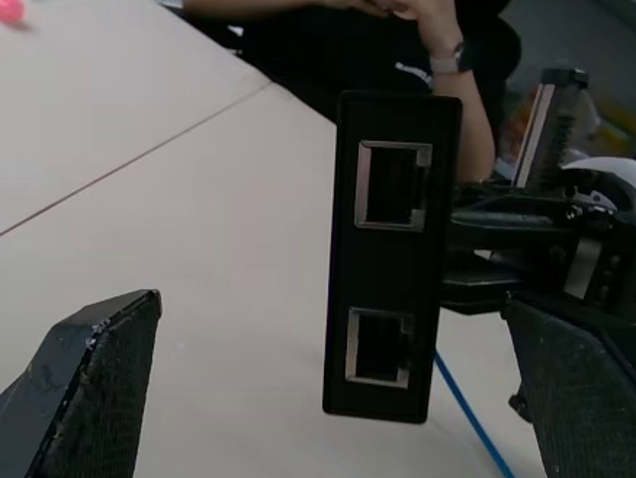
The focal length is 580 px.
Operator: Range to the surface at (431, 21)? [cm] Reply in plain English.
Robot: About 80.6 centimetres from the camera.
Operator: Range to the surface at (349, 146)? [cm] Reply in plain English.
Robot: About 11.4 centimetres from the camera.
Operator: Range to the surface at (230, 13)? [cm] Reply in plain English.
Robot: About 85.8 centimetres from the camera.
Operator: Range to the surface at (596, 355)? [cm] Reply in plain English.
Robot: About 7.6 centimetres from the camera.
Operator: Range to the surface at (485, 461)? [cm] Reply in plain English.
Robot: About 31.2 centimetres from the camera.
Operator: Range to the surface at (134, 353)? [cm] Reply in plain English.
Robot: About 8.3 centimetres from the camera.
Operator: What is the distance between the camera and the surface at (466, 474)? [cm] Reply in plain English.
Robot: Maybe 29.3 centimetres.
